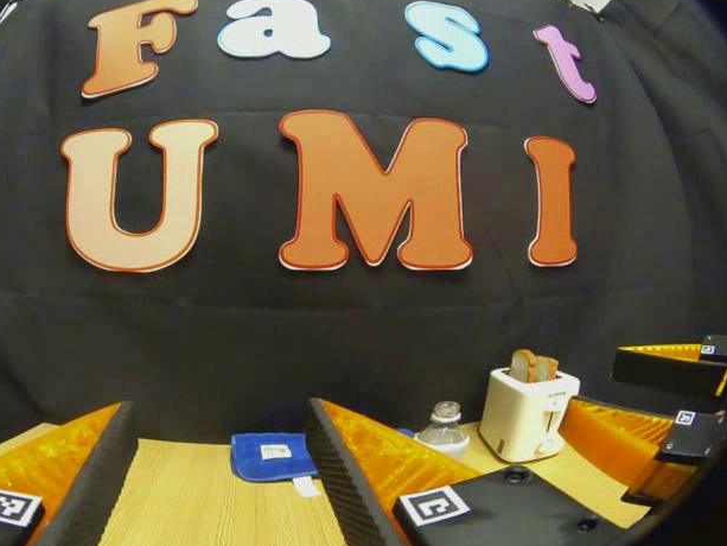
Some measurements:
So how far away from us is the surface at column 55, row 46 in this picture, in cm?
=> 50.9
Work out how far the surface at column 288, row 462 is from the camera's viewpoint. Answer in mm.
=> 563
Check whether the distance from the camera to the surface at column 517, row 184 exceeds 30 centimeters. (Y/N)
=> Y
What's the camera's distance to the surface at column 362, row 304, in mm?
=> 682
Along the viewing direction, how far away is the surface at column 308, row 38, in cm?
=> 65.8
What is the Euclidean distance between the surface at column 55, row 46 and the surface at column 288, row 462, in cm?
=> 112.6
